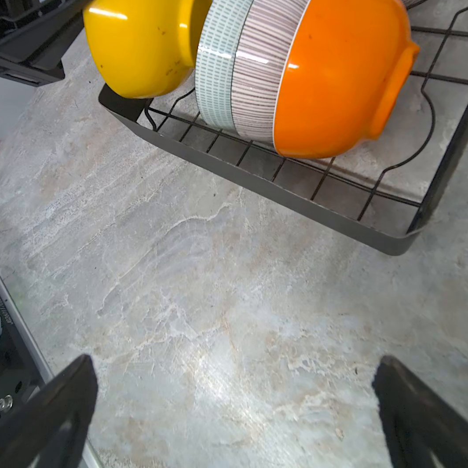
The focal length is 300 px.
Where does the ribbed bowl at (263,54) sit laterally compared with the fingertips in inches?
=> right by 0.5 inches
How far must I push the gripper forward so the fingertips line up with the pale teal bowl at (221,46) in inches?
=> approximately 5.9 inches
Alignment to the pale teal bowl at (221,46), two components please: lateral and vertical. In inches, please.
=> left by 0.5 inches; up by 3.4 inches
Would a 2.2 inches advance of the TCP along its approach vector fall short of the ribbed bowl at (263,54)? (yes/no)
=> yes
